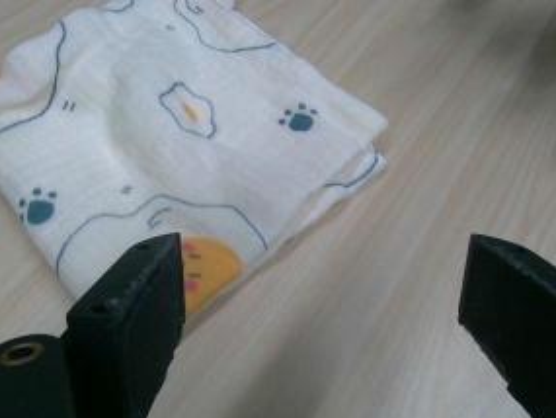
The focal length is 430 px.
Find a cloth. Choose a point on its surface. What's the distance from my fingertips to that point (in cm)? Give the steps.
Where the fingertips would meet: at (323, 262), depth: about 11.4 cm
Cloth: at (153, 125), depth: about 17.7 cm
Forward = object depth - fingertip depth = 17.7 - 11.4 = 6.3 cm
Right of the fingertips: about -6.6 cm
Down from the fingertips: about -5.3 cm
Straight-line distance = sqrt(forward^2 + right^2 + down^2) = sqrt(6.3^2 + (-6.6)^2 + (-5.3)^2) = 10.6 cm
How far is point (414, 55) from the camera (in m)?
0.26
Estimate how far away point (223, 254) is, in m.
0.16
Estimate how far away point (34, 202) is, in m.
0.16
